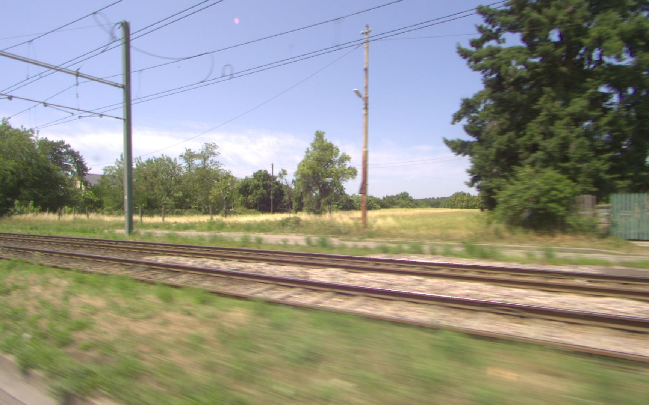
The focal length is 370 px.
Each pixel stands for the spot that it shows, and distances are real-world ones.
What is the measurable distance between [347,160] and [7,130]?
43.8 meters

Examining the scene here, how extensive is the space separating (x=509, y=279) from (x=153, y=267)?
28.4 ft

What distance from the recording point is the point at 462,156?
24.4 meters

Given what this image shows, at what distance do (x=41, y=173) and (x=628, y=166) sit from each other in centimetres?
6195

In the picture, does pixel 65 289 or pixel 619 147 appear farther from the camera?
pixel 619 147

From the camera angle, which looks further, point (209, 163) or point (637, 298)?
point (209, 163)

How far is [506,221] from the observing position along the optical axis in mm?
16562

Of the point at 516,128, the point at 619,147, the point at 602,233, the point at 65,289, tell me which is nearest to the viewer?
the point at 65,289

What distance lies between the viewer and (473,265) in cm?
876

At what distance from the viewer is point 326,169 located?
1826 inches

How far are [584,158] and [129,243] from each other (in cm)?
2169

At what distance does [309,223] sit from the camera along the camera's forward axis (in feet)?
73.8

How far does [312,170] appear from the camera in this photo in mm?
41981

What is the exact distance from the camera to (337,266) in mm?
8993

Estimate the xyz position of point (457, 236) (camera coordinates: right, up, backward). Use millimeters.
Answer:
(6337, -1572, -17541)

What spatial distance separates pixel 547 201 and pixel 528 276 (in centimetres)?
875

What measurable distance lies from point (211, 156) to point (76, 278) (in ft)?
219

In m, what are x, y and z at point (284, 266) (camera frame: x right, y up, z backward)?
(-0.94, -1.45, -8.65)

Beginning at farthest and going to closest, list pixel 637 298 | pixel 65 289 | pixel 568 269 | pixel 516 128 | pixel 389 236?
pixel 516 128, pixel 389 236, pixel 568 269, pixel 637 298, pixel 65 289

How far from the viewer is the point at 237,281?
304 inches

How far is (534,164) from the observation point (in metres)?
18.5

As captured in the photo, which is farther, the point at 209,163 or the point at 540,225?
the point at 209,163

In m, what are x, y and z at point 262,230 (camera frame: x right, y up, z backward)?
(-3.91, -1.70, -23.31)
